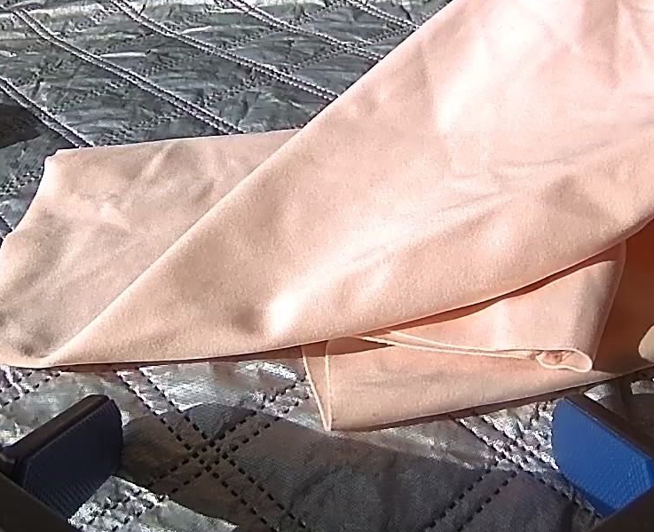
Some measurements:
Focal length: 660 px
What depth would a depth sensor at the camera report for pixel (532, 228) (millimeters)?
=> 157
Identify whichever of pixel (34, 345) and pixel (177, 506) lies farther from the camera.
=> pixel (34, 345)
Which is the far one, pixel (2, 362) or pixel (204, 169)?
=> pixel (204, 169)
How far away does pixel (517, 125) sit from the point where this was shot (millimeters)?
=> 176
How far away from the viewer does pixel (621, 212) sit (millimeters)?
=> 155
